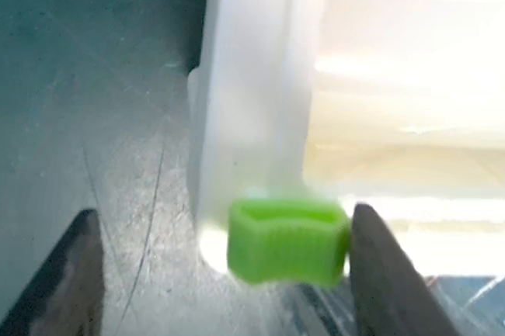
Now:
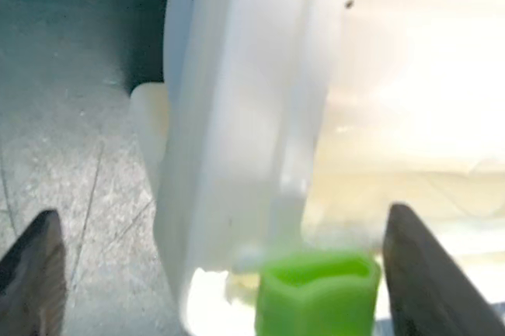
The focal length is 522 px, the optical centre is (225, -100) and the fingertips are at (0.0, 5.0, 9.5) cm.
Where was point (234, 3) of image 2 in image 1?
out of view
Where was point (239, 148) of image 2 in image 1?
[236, 98]
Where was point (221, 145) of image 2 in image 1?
[220, 96]
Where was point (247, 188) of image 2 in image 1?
[248, 135]
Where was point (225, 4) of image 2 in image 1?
out of view
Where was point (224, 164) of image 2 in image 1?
[225, 112]
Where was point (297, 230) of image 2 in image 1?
[298, 175]
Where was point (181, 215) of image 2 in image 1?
[202, 161]
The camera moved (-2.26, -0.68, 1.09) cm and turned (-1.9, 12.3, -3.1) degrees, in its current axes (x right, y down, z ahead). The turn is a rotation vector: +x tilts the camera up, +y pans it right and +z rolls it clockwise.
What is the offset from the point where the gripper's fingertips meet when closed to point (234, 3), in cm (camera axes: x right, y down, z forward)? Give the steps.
Match in image 1: out of view, so can't triangulate
Depth ≈ 8.8 cm
Right of the camera = (x - centre x) * depth / focal length = (234 - 225) * 8.8 / 522 = 0.2 cm
Down from the camera = (y - centre y) * depth / focal length = (3 - (-100)) * 8.8 / 522 = 1.7 cm
Offset = (right, down, depth) - fingertips = (0.2, 1.7, 8.8) - (0.0, 5.0, 9.5) = (0.2, -3.3, -0.7) cm
If I closed now, would that point be between the fingertips? no
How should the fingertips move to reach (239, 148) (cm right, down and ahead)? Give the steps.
Match in image 1: (236, 98)
Lens distortion: small
With the camera's turn undone = (236, 98) rotated by (1.9, -12.3, 3.1) degrees = (113, 80)
Shift in x = 113 - 239 = -126 px
Pixels from centre = 113 - 225 = -112 px
Depth = (focal length * move right - pixels from centre * move ahead) / shift = (522 * (-2.26) - (-112) * 1.09) / (-126) = (-1179.72 - (-122.08)) / (-126) = -1057.64 / (-126) = 8.4 cm
Right of the camera ≈ 0.2 cm
Down from the camera ≈ 3.7 cm
Offset = (right, down, depth) - fingertips = (0.2, 3.7, 8.4) - (0.0, 5.0, 9.5) = (0.2, -1.3, -1.1) cm
If I closed now, would that point be between the fingertips? maybe
